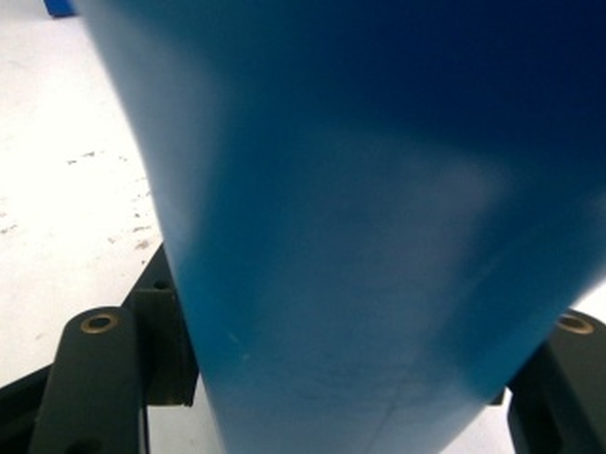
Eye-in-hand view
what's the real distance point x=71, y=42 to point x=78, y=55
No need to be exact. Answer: Estimated: 2 cm.
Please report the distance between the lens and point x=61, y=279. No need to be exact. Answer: Looks like 17 cm.
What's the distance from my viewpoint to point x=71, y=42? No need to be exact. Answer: About 30 cm.
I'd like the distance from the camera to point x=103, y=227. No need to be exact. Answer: 19 cm.
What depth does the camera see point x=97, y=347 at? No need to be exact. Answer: Looks like 6 cm.
